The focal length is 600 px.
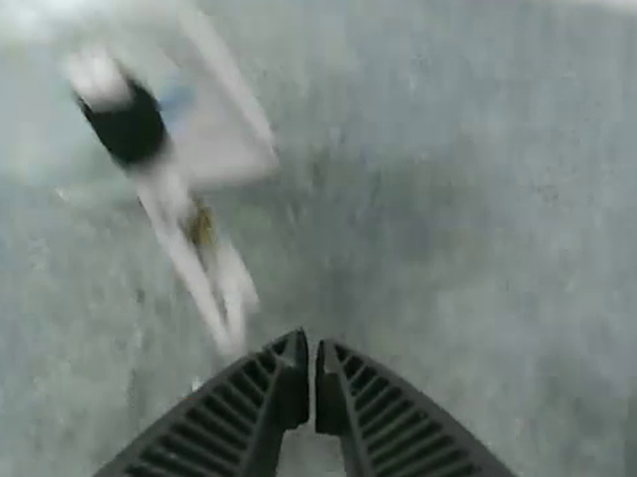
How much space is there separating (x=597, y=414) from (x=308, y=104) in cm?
26.1

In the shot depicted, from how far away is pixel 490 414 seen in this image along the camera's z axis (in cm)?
26.6

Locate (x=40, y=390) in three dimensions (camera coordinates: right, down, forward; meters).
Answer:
(-0.144, 0.079, 0.324)

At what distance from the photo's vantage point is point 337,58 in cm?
42.7

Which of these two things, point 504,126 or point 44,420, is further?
point 504,126

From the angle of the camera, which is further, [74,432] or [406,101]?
[406,101]

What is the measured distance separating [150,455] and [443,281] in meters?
0.24

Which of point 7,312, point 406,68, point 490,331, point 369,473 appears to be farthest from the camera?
point 406,68

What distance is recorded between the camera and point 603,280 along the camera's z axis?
0.29 metres

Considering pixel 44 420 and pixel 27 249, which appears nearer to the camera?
pixel 44 420

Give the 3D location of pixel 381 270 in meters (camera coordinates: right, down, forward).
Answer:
(0.034, 0.018, 0.322)

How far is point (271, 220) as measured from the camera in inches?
14.13

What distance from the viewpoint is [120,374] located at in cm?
32.0

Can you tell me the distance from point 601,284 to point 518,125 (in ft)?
0.41

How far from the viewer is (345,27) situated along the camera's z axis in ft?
1.45

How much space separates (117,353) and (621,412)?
250 mm

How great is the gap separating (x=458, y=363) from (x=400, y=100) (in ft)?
0.63

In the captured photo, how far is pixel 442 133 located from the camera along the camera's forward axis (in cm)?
37.6

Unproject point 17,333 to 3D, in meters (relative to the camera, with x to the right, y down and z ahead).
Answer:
(-0.166, 0.052, 0.346)

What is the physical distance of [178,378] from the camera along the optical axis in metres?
0.31

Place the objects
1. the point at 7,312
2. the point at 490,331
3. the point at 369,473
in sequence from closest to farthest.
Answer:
the point at 369,473, the point at 490,331, the point at 7,312

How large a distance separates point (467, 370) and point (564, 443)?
0.05 meters

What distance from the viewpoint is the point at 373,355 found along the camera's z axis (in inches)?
11.48
